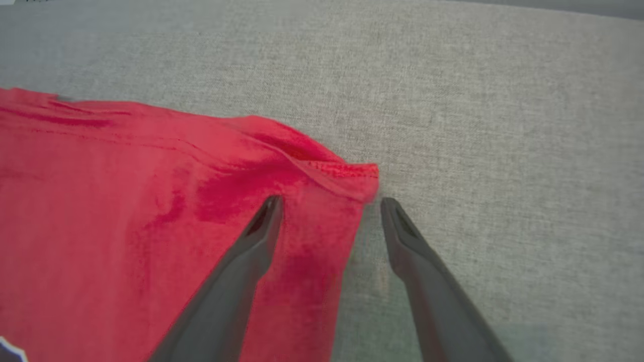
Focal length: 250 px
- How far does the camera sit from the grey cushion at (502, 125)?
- Approximately 12.6 cm.
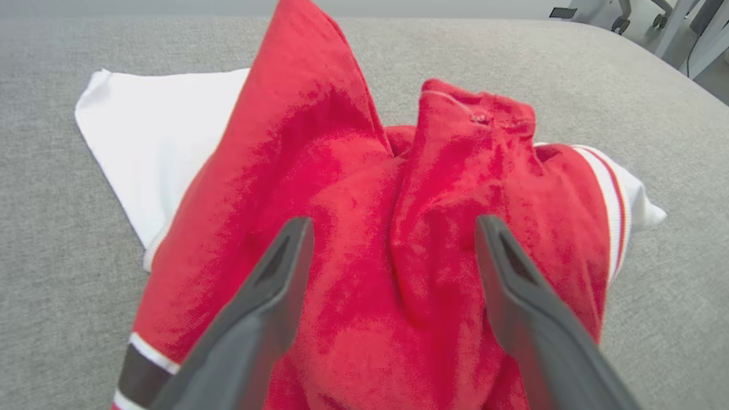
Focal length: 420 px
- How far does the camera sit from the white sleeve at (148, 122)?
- Approximately 21.7 cm.
